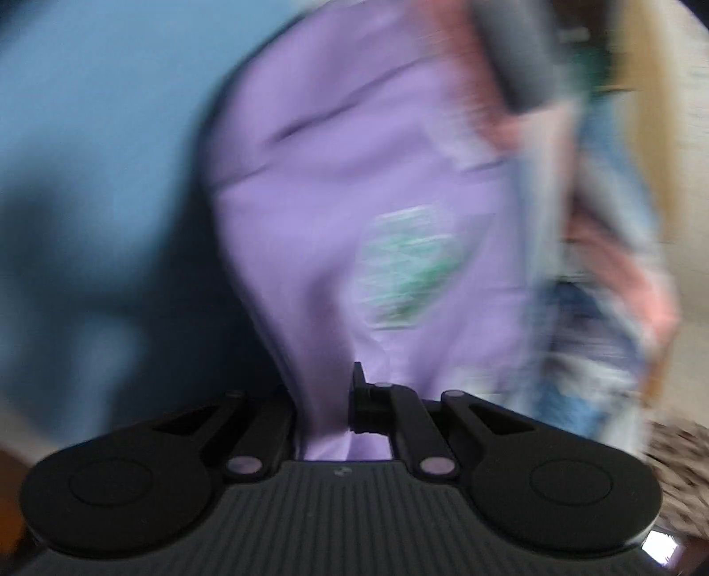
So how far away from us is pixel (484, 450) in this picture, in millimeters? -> About 63 mm.
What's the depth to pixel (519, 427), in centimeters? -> That's 7.4 cm.
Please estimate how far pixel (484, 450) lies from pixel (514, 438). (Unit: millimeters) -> 9 mm
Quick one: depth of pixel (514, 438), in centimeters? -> It's 6.5 cm away.
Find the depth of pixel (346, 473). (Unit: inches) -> Around 2.3 in.
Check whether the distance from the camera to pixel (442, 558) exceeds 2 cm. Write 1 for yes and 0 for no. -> 1
